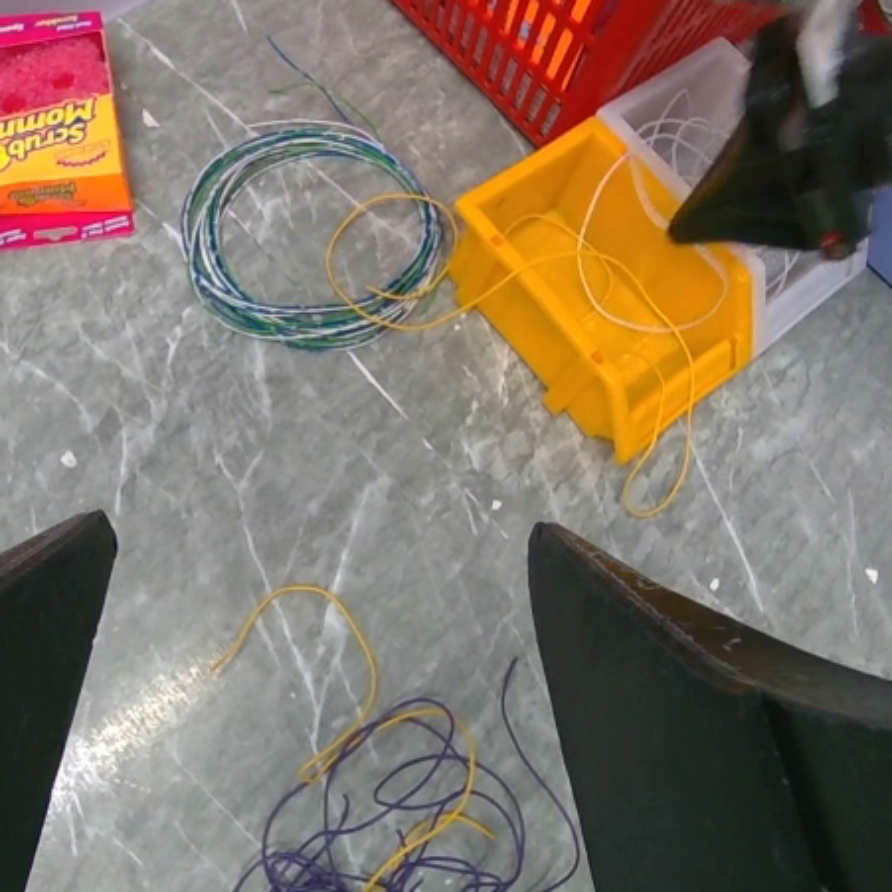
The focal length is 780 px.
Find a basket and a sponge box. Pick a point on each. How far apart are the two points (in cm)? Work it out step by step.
Basket: pixel (554, 40), depth ≈ 47.2 cm
Sponge box: pixel (30, 105), depth ≈ 48.8 cm
Gap across the image ≈ 33.0 cm
Depth gap = 48.8 − 47.2 = 1.6 cm
Straight-line distance = √(gap across the image² + depth gap²) = √(33.0² + 1.6²) = 33.0 cm
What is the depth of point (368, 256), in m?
0.523
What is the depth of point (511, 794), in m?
0.417
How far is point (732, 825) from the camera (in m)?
0.071
